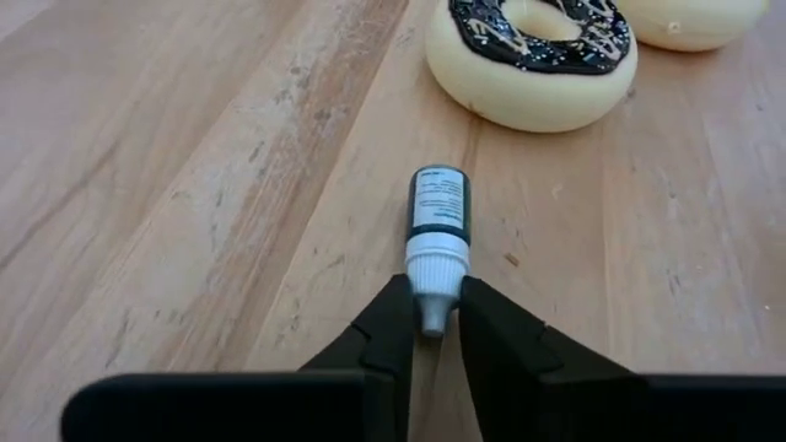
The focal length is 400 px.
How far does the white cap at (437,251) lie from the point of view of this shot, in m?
0.111 m.
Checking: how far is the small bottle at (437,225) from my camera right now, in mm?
Around 114 mm.
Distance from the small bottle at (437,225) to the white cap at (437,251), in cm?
About 0.8 cm.
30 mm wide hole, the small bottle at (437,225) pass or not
Yep
